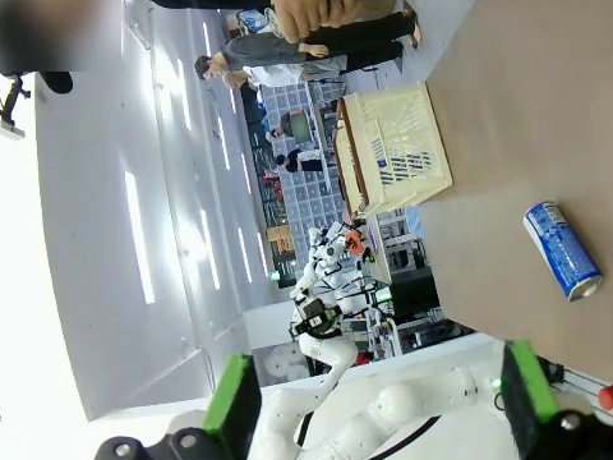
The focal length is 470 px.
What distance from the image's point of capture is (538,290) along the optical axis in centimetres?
75.7

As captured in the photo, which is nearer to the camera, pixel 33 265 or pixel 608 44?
pixel 608 44

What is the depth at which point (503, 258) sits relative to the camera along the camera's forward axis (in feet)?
2.96

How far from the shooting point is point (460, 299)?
126.8 centimetres

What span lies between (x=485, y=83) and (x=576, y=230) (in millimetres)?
336

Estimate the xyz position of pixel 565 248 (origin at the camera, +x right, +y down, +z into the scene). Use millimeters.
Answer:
(323, 25, 519)

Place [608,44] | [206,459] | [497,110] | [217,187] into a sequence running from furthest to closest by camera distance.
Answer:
[217,187] → [497,110] → [608,44] → [206,459]

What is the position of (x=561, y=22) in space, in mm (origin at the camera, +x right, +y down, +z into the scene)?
(305, -251, 462)

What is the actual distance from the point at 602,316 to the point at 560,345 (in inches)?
7.46

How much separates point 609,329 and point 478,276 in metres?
0.56

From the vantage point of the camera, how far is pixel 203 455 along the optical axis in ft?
0.31

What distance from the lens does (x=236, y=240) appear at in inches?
234.03

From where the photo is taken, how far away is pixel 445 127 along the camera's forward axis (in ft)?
3.56

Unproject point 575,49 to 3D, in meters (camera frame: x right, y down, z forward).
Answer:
(0.315, -0.213, 0.454)

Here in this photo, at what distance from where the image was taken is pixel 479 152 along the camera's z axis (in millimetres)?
890

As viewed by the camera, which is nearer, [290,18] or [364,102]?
[290,18]

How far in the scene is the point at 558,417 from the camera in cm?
8.8

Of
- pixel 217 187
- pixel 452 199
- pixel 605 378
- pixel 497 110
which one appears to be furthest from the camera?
pixel 217 187

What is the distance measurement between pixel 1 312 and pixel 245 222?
11.896 ft

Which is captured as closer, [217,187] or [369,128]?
[369,128]

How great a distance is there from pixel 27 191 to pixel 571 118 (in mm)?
3165

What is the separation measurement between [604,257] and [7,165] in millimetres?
3420

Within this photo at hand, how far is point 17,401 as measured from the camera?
2519 millimetres
